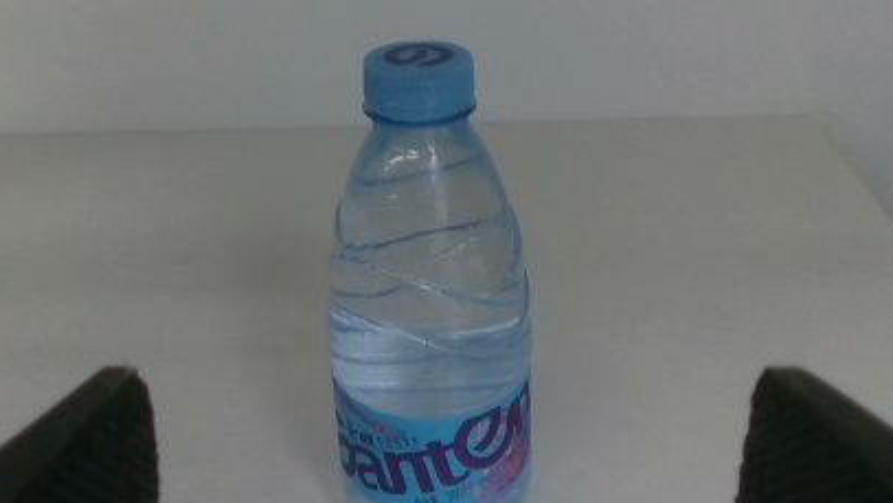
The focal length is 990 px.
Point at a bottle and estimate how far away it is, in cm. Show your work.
Pixel: (431, 297)
Edge pixels: (330, 297), (527, 297)
Size in the image = 527 - 330 = 197 px
Actual size ≈ 5.9 cm
Distance = focal length × actual size / size in the image = 990 × 5.9 / 197 = 29.6 cm
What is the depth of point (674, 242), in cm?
49.6
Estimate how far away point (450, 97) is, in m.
0.258
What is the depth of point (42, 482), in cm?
8.7
